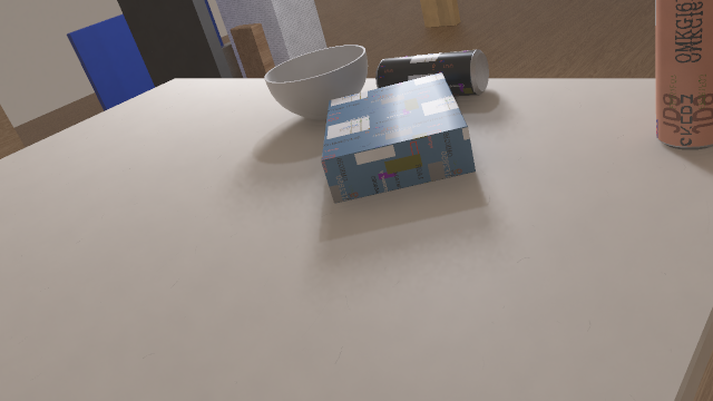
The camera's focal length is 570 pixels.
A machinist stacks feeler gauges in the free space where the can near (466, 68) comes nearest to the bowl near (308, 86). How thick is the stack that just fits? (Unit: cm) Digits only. 1.2
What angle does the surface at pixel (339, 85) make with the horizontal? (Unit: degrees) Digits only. 77
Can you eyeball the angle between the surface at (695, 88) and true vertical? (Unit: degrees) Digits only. 0
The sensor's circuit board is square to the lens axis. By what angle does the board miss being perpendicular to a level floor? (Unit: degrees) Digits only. 28
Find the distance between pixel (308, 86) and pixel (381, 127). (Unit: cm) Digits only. 17.2
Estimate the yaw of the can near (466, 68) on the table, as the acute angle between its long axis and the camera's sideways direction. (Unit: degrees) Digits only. 30
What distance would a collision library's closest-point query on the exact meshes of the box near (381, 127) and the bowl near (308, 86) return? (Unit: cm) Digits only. 3.0
